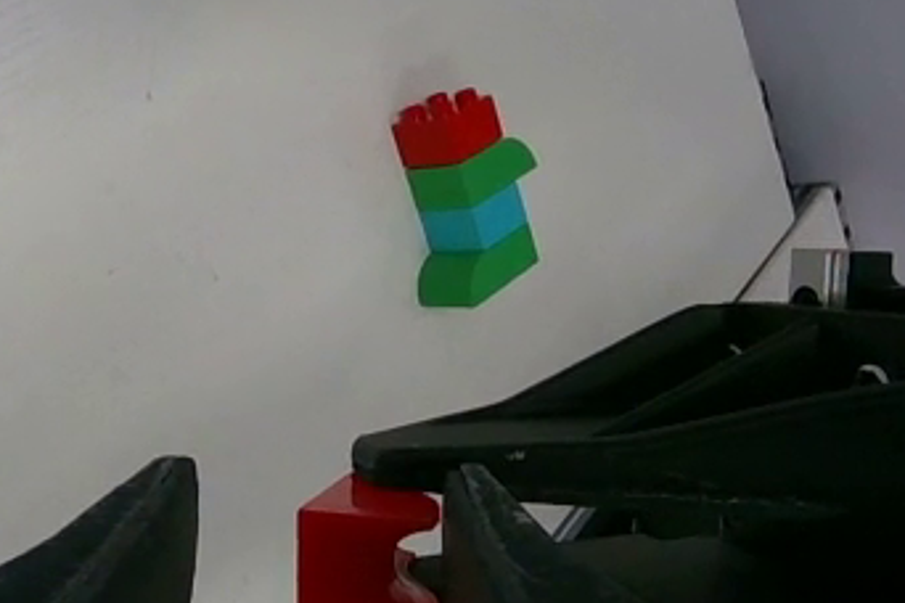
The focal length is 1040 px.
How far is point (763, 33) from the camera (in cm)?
67.3
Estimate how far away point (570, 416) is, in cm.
17.0
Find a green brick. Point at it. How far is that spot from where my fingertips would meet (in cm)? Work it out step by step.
Where the fingertips would meet: at (313, 483), depth ≈ 14.9 cm
Green brick: at (464, 183), depth ≈ 42.0 cm
Ahead = object depth − fingertip depth = 42.0 − 14.9 = 27.1 cm
Right of the fingertips ≈ 5.1 cm
Down from the fingertips ≈ -9.0 cm
Total distance = √(ahead² + right² + down²) = √(27.1² + 5.1² + (-9.0)²) = 29.0 cm
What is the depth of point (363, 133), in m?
0.423
